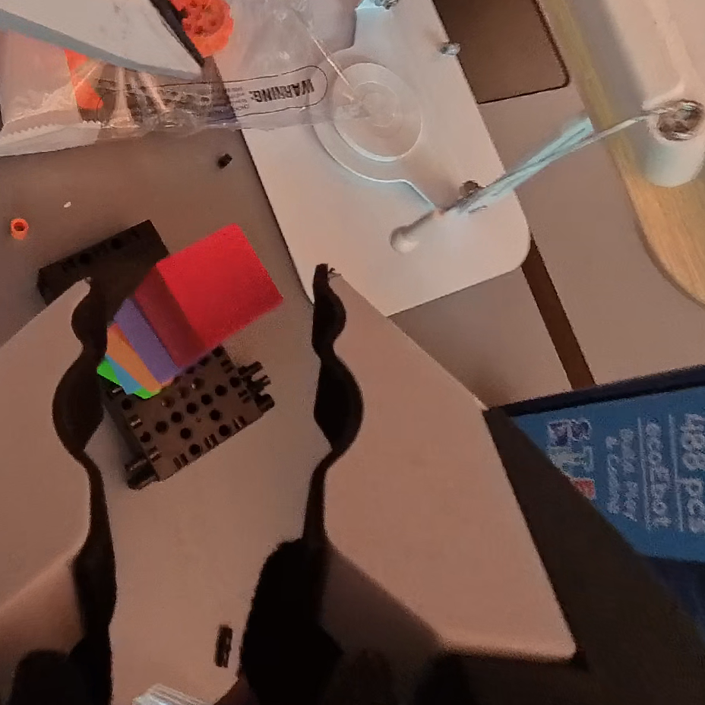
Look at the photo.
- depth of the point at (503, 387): 39 cm
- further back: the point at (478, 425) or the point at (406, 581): the point at (478, 425)
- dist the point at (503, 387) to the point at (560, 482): 31 cm
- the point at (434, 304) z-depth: 38 cm
